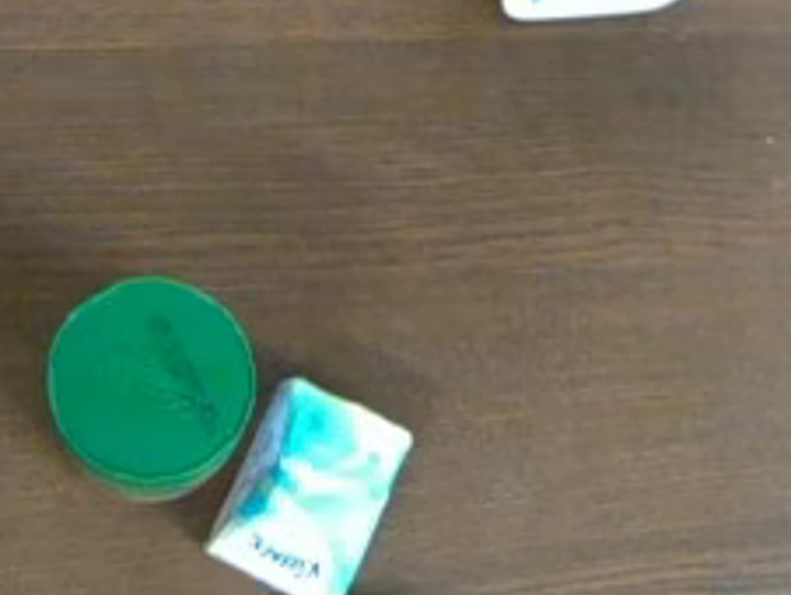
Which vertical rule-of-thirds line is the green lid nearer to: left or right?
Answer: left
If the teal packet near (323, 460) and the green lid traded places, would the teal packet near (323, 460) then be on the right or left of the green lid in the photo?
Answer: left
